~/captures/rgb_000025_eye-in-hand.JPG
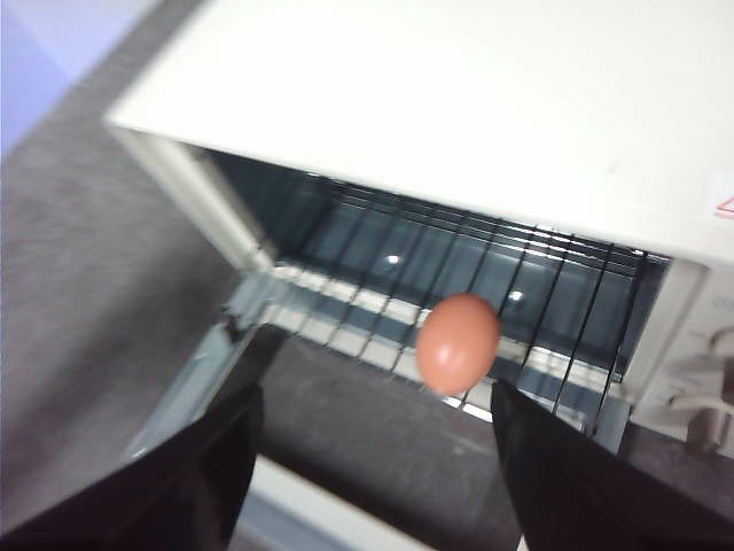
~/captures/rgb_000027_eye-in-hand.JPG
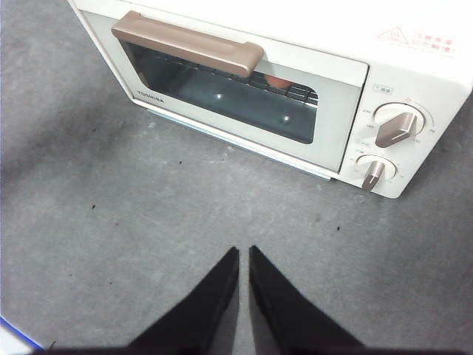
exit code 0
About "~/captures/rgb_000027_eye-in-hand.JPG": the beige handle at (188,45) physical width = 25 mm
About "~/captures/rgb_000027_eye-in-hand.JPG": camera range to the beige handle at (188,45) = 268 mm
